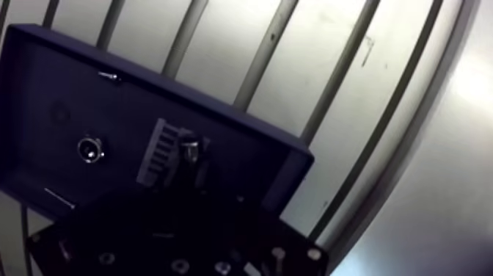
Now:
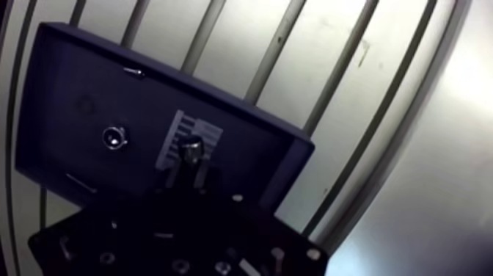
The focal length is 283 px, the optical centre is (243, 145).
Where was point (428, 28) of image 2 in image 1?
[435, 24]
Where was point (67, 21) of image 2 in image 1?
[39, 22]
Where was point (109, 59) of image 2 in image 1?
[83, 63]
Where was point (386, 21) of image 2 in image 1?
[391, 16]
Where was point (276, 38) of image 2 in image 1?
[269, 35]
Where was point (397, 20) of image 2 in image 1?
[404, 15]
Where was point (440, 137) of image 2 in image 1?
[449, 143]
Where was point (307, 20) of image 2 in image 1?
[303, 15]
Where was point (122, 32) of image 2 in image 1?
[98, 33]
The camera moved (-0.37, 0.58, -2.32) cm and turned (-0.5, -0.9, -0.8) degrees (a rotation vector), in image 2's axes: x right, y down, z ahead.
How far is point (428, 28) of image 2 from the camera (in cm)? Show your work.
In image 1: (435, 24)
Lens distortion: too large to triangulate
Estimated depth ≈ 18.1 cm
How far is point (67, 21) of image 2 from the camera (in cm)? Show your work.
In image 1: (39, 22)
Lens distortion: too large to triangulate
Estimated depth ≈ 17.0 cm
